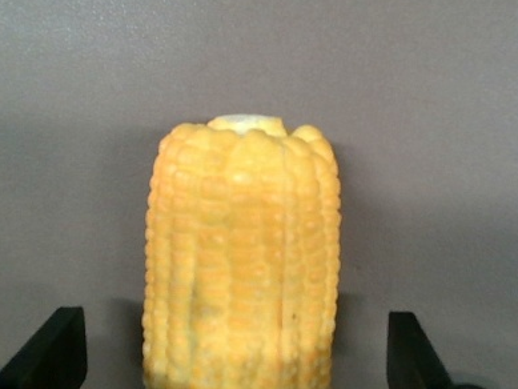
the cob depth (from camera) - 11.9 centimeters
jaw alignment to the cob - right by 0.3 centimeters and up by 3.4 centimeters
